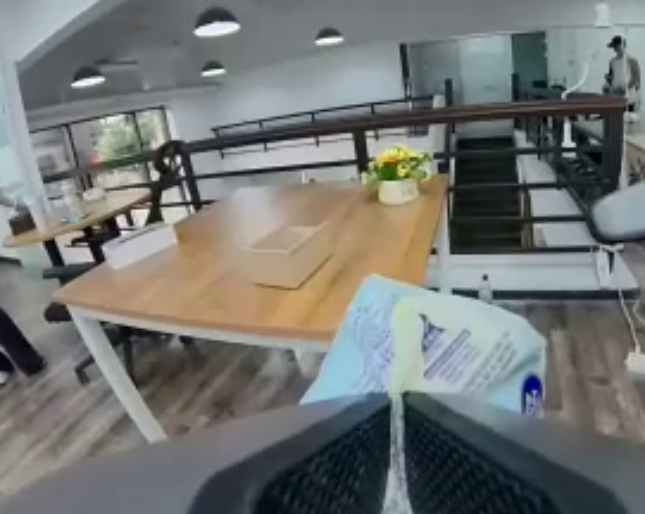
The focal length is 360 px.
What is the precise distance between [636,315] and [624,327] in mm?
116

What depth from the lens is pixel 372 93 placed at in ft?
20.619

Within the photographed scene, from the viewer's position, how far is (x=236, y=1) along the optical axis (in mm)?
5429

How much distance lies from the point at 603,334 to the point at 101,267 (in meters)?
1.918

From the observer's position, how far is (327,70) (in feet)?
20.821

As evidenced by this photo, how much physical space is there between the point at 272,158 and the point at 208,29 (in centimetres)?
318.6

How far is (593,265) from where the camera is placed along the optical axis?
1.506 metres

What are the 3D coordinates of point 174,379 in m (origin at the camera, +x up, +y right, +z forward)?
(-0.598, -0.727, 1.721)

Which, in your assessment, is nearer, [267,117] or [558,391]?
[558,391]

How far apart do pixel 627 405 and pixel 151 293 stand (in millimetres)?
1500

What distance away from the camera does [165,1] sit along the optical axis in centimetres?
457.8

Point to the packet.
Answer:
(431,353)

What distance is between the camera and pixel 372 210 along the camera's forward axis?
3.498 ft

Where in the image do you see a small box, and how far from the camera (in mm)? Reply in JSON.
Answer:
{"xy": [282, 255], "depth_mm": 701}

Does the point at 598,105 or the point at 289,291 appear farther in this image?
the point at 598,105

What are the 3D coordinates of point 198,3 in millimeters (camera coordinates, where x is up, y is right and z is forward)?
(3987, -2153, 4979)

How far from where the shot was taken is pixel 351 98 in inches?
253.96

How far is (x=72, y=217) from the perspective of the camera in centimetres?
201.0

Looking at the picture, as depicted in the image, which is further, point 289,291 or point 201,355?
point 201,355
